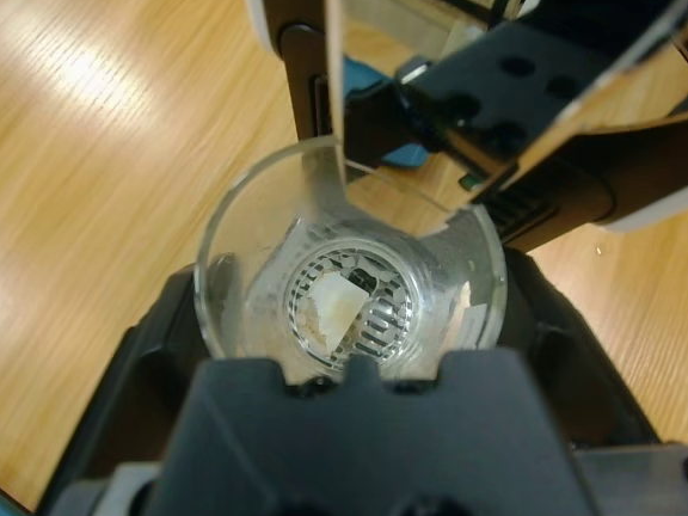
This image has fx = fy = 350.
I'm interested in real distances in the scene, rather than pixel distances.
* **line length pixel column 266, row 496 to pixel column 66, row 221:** 21.1 cm
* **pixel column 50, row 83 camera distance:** 21.3 cm
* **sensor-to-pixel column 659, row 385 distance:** 18.6 cm
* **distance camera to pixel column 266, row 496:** 4.0 cm
